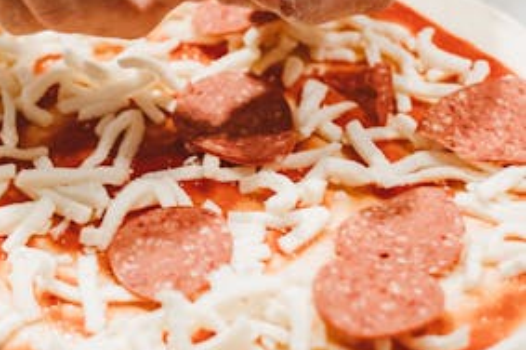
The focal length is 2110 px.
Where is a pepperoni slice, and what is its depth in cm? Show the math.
Pixel: (376, 298)
Opposite edges: (313, 293), (445, 304)
Span in the image = √((445 − 313)² + (304 − 293)²) = 132 px
Actual span ≈ 5.2 cm
Distance = focal length × actual span / span in the image = 2110 × 5.2 / 132 = 83.1 cm
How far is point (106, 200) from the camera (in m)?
0.904
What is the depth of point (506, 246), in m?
0.855
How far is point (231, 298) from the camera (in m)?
0.844
